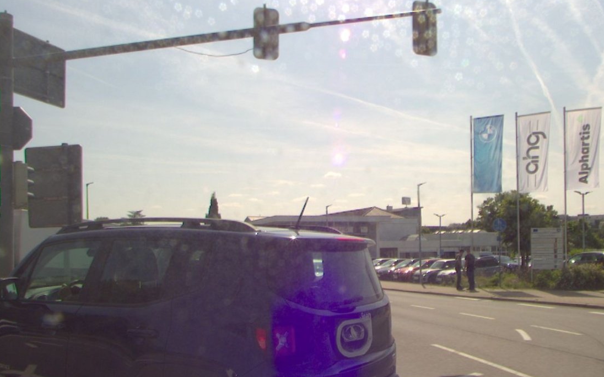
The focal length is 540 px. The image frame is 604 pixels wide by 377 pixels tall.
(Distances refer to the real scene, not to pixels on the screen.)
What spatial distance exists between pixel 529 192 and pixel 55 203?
20.2m

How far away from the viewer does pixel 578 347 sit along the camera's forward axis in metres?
8.64

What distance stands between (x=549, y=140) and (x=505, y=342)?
1812 cm

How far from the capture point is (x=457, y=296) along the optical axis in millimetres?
21539

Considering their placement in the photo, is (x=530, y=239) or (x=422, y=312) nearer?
(x=422, y=312)

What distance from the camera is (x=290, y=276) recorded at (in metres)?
2.84

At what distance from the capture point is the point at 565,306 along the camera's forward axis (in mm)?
16780

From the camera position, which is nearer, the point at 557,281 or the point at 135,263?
the point at 135,263

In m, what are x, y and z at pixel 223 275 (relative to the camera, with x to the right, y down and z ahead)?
(-0.45, 0.49, 3.11)

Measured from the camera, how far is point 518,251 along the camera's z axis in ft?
82.7

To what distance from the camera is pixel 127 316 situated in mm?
3350

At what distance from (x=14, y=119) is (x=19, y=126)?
165mm

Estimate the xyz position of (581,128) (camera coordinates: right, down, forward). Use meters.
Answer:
(12.90, -2.64, 24.76)

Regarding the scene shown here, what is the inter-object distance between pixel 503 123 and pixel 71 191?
62.5 ft

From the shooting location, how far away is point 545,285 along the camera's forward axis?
2283 centimetres

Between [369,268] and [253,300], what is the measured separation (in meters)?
0.69

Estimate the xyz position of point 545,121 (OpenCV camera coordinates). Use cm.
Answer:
(1133, -297, 2504)

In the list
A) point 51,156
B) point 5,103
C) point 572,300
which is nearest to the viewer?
point 5,103

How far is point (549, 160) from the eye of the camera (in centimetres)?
2460

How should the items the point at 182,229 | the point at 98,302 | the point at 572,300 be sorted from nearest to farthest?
the point at 182,229 < the point at 98,302 < the point at 572,300

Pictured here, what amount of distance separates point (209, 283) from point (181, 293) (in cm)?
87

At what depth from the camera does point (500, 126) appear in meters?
25.8

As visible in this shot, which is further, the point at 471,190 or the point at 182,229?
the point at 471,190
